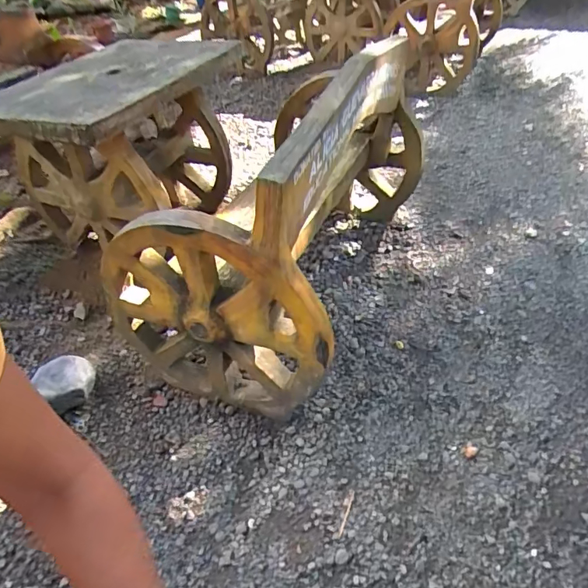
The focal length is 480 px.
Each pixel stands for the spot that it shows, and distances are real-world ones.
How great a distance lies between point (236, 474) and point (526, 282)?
1.295 meters

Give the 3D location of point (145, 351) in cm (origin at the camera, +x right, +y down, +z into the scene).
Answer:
(-46.1, 18.0, 148.0)

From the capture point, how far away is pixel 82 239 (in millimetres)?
2030

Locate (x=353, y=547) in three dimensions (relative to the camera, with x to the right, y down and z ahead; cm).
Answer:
(14.2, 60.7, 113.7)

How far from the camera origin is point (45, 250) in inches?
83.57

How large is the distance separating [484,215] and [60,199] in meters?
1.815

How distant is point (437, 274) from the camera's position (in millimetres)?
1912

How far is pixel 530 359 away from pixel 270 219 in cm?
103.5

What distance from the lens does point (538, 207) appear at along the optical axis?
7.232 feet

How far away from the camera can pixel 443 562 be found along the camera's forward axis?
1.102m

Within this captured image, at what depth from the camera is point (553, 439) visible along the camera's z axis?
4.341ft

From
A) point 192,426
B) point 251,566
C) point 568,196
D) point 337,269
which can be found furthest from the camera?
point 568,196

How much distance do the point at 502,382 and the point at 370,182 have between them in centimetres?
103.6

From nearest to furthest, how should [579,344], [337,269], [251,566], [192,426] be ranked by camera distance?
[251,566] < [192,426] < [579,344] < [337,269]

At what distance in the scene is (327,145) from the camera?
1171 mm

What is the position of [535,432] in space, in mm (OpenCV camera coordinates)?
(680, 389, 1341)

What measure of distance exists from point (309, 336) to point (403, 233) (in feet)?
3.770

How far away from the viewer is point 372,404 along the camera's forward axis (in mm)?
1443

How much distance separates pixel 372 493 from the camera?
4.052 ft

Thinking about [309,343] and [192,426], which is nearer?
[309,343]

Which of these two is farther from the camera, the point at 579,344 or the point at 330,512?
the point at 579,344

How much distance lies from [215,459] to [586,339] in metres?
1.273
